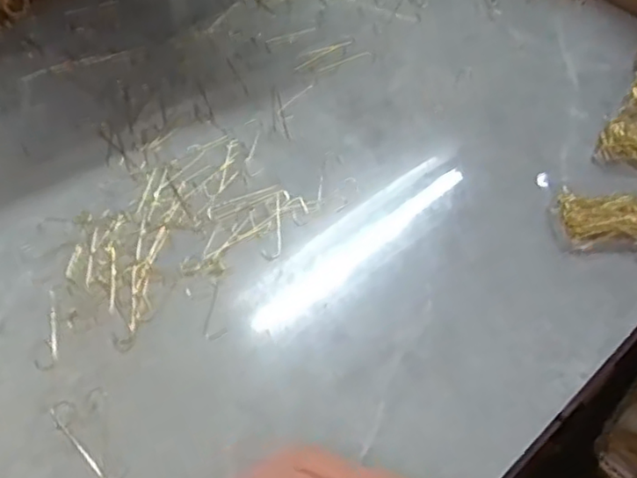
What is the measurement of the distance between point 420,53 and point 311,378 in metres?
0.359

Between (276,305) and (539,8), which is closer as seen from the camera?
(276,305)

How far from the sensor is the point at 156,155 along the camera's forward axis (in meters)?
0.538

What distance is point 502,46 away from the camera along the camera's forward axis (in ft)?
2.165

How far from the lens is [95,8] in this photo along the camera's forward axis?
0.660 meters

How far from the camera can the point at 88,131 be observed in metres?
0.553

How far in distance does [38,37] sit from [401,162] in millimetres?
368

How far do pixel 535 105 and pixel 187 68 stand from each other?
1.061 ft

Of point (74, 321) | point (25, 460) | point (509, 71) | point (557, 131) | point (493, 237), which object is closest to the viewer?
point (25, 460)

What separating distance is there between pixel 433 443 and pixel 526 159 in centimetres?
27.6

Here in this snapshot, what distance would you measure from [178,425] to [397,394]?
0.138 meters

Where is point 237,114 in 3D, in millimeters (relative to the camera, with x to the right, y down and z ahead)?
(-70, -108, 574)

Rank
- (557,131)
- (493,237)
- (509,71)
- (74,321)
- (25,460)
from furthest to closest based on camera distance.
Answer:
(509,71) > (557,131) > (493,237) > (74,321) > (25,460)

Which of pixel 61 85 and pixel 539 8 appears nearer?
pixel 61 85

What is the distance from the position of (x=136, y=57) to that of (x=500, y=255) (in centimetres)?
37.6

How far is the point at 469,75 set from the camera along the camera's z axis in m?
0.632

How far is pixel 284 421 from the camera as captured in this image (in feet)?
1.340

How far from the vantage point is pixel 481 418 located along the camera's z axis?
1.357ft

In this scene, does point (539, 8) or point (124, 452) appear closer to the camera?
point (124, 452)

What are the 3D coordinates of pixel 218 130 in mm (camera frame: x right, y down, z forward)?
(-85, -92, 559)

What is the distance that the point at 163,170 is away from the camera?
52.9 centimetres

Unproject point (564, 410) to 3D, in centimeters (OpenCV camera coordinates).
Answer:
(16.0, 11.2, 41.9)

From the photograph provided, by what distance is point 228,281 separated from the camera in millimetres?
465
